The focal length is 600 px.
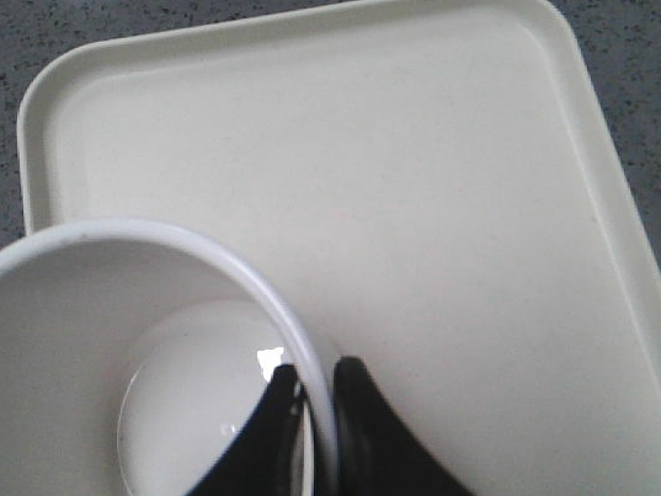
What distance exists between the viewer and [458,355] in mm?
225

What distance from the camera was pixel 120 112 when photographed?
9.51 inches

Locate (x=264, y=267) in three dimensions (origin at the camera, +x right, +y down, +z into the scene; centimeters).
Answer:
(-2.5, 0.7, 22.9)

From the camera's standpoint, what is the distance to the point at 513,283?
9.15 inches

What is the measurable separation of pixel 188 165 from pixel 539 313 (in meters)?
0.146

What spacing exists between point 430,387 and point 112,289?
12.3 cm

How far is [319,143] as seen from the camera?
0.243m

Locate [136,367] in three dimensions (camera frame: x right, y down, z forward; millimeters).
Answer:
(-57, 35, 177)

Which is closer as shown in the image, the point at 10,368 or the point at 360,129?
the point at 10,368

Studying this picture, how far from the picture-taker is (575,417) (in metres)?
0.221

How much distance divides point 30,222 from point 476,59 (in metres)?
0.187

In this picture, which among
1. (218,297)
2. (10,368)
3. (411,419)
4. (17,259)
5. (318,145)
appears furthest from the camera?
(318,145)

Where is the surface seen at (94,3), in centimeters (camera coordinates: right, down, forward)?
(-10.0, -10.3, 25.5)

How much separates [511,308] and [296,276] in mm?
82

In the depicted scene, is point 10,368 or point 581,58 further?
point 581,58

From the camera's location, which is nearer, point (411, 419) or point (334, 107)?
point (411, 419)

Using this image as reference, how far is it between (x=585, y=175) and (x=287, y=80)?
0.411 feet

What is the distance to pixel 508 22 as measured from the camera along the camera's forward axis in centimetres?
25.9

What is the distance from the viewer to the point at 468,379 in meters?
0.223

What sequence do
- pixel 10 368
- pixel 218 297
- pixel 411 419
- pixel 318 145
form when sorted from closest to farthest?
pixel 10 368, pixel 218 297, pixel 411 419, pixel 318 145

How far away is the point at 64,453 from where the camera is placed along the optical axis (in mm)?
157

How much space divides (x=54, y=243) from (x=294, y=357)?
5.3 cm

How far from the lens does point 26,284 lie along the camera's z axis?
12.9 centimetres
